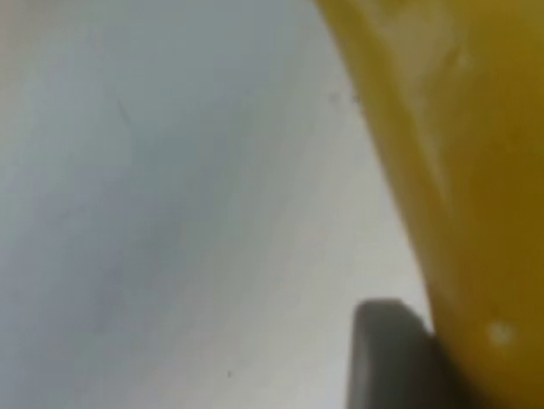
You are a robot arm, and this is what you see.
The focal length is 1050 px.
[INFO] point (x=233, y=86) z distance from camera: 18.9 centimeters
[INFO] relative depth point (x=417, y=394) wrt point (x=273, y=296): -9.9 centimeters
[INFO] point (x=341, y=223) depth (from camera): 19.4 centimeters
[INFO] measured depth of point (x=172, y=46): 18.6 centimeters
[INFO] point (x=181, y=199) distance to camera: 19.3 centimeters
